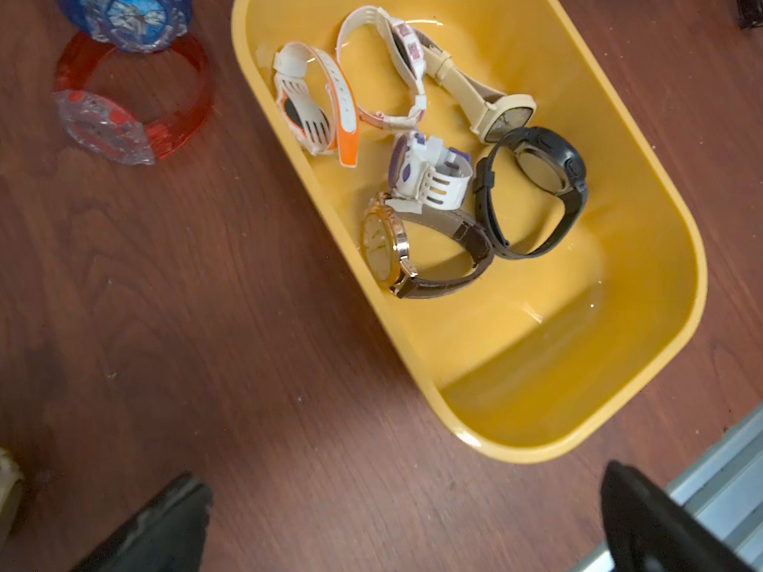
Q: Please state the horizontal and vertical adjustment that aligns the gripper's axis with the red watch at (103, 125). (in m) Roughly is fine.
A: 0.14 left, 0.05 up
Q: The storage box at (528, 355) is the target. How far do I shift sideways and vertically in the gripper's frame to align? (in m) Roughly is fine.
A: 0.07 right, 0.07 down
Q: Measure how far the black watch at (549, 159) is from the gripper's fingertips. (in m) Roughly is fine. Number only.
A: 0.18
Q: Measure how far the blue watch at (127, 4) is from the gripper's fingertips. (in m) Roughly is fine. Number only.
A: 0.22
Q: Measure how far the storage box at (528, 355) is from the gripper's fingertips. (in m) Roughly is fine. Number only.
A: 0.16
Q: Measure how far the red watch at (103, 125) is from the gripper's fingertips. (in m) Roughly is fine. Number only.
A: 0.19
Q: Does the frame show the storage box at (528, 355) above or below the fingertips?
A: above
